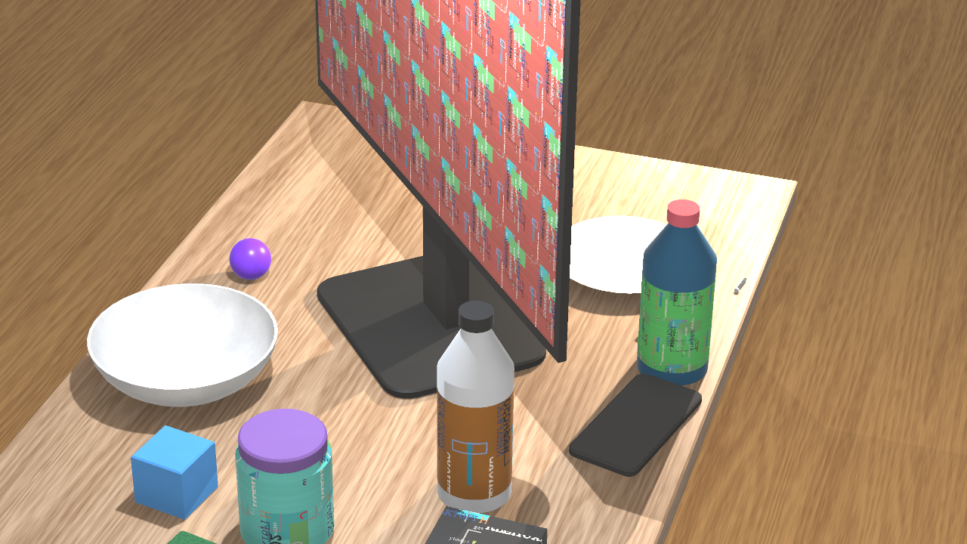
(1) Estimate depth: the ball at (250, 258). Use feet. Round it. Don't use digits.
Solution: Seven feet
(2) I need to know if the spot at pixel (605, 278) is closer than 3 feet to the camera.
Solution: No
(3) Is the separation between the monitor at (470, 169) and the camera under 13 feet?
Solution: Yes
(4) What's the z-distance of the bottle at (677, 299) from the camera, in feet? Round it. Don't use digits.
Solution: Six feet
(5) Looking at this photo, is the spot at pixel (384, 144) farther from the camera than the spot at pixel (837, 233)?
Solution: No
